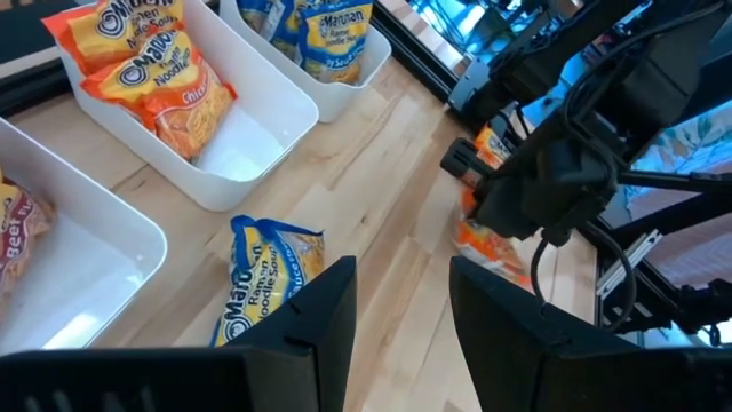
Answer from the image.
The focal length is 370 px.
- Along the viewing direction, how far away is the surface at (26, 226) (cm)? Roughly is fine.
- 24 cm.
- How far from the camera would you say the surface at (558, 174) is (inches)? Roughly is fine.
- 12 in.
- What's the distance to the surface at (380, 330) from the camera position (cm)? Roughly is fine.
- 40 cm.
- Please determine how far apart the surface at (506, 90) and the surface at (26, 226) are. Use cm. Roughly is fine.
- 62 cm.
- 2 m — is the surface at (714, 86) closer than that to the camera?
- No.
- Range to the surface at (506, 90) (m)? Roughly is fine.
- 0.61 m.
